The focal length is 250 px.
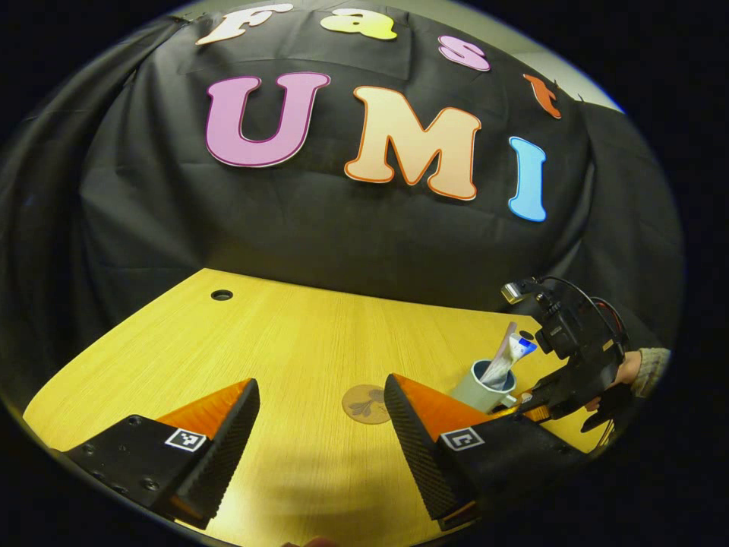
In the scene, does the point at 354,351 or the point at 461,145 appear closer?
the point at 354,351

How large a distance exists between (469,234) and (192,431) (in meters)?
0.703

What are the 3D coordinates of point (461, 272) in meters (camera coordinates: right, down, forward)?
(0.287, -0.006, 0.677)

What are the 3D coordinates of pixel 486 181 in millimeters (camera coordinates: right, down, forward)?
(347, -284, 569)

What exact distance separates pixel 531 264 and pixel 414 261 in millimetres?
434

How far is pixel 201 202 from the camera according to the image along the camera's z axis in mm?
513

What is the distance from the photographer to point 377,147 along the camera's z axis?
0.508 m

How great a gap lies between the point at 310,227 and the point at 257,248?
16.2cm

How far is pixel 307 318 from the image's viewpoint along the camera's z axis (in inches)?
20.50

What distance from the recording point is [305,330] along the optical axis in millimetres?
475

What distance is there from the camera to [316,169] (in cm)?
51.9

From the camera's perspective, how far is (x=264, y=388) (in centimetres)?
30.0

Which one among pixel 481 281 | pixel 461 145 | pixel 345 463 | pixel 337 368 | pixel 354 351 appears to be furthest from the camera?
pixel 481 281

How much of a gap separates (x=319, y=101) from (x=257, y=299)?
1.898 feet

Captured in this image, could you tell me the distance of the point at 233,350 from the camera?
36.0 cm

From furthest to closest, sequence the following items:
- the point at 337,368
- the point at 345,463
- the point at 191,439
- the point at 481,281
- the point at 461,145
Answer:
the point at 481,281, the point at 461,145, the point at 337,368, the point at 345,463, the point at 191,439

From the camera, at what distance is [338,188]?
1.798 ft

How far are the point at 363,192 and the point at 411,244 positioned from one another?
19.6 cm

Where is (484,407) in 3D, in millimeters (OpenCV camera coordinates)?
(184, 213, 270)

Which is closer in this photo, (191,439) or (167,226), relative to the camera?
(191,439)

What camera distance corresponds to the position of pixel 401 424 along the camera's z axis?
0.104m

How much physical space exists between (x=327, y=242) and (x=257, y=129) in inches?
14.82

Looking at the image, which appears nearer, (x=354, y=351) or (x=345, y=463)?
(x=345, y=463)
